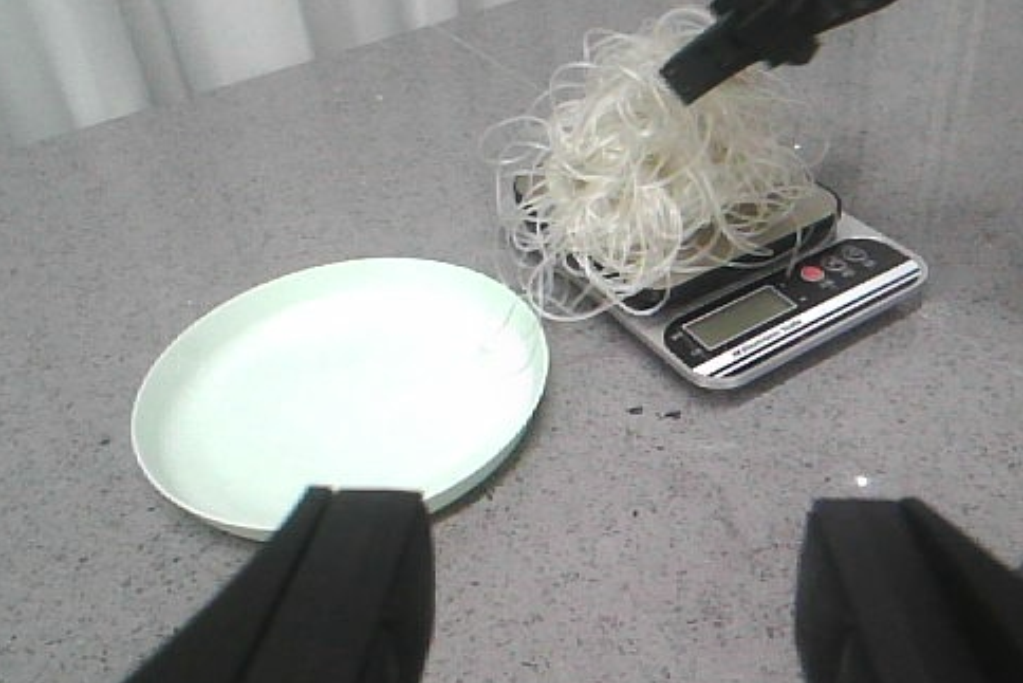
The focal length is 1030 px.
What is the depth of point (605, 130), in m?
0.500
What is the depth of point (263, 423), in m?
0.469
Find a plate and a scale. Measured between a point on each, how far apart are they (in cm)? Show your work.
Plate: at (368, 373), depth ~ 49.5 cm
Scale: at (734, 320), depth ~ 48.9 cm
Offset in the image plane ~ 17.6 cm
Depth offset = 49.5 - 48.9 = 0.6 cm
Straight-line distance = sqrt(offset in the image plane**2 + depth offset**2) = sqrt(17.6**2 + 0.6**2) = 17.6 cm
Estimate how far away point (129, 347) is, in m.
0.528
